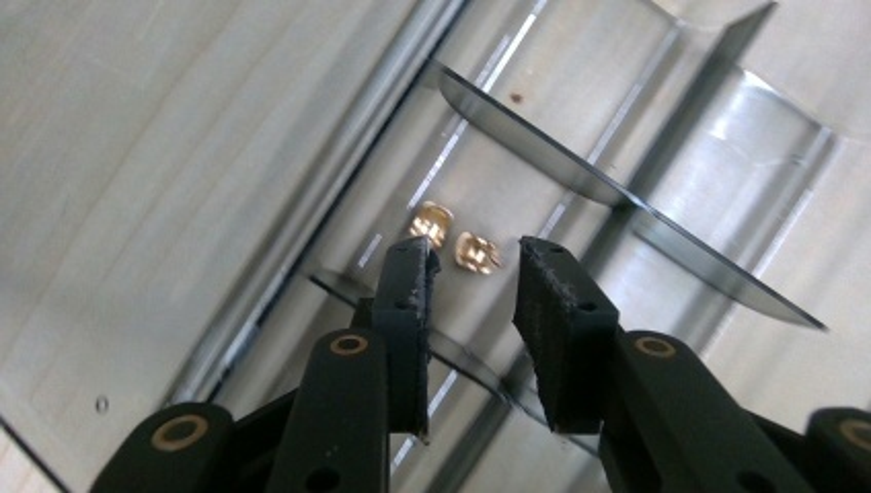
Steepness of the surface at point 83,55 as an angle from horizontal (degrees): 0
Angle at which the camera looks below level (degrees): 86
